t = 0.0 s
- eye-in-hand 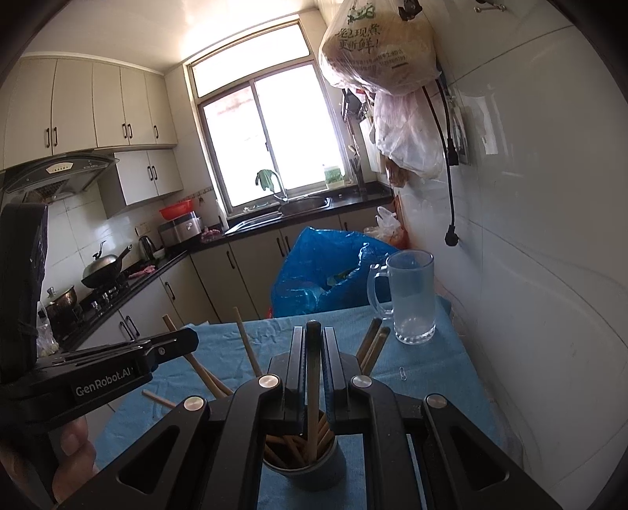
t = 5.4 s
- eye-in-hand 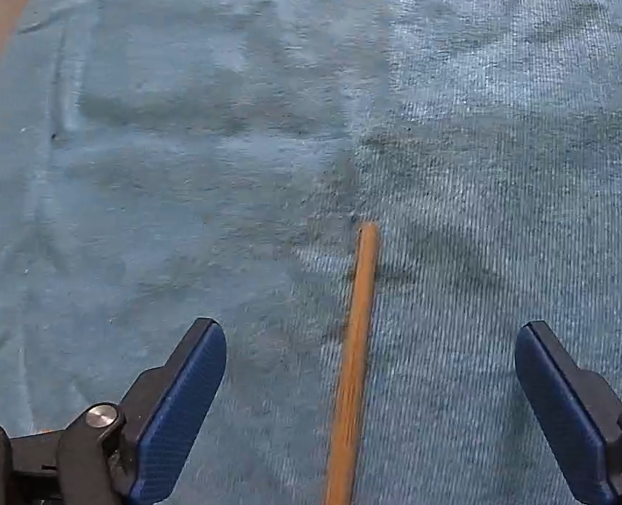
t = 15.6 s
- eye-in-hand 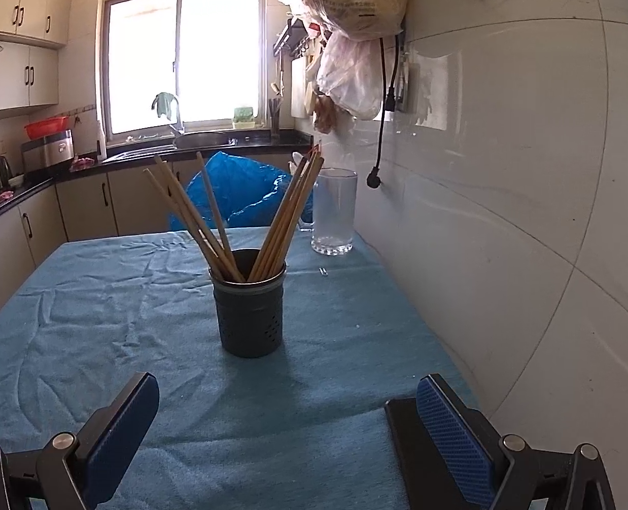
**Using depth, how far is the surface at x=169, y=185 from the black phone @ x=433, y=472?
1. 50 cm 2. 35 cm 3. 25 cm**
2. 35 cm

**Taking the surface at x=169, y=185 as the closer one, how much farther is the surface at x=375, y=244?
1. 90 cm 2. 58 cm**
2. 58 cm

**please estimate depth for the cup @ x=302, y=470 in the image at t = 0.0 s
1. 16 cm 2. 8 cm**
1. 16 cm

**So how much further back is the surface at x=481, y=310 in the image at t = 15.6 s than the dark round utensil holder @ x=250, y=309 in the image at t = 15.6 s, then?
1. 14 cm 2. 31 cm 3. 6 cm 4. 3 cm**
1. 14 cm

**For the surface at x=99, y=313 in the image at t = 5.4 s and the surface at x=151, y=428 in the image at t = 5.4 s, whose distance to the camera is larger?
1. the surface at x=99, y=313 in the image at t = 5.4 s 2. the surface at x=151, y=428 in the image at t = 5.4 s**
1. the surface at x=99, y=313 in the image at t = 5.4 s

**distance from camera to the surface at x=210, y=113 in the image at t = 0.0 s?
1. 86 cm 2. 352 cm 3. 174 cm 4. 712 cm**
3. 174 cm

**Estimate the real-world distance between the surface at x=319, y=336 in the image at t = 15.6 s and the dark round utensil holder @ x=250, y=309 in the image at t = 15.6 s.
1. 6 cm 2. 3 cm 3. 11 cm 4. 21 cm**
3. 11 cm

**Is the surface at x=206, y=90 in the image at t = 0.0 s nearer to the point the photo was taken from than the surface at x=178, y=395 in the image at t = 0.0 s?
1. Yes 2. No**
2. No

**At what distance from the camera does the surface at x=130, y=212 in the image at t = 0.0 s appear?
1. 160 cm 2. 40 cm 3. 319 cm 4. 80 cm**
1. 160 cm

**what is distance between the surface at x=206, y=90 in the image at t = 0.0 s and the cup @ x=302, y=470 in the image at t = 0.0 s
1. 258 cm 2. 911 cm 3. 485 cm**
1. 258 cm

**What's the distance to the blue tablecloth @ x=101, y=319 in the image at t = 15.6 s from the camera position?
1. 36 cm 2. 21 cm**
1. 36 cm

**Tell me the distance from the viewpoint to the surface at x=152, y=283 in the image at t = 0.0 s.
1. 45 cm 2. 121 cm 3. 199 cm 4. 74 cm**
2. 121 cm

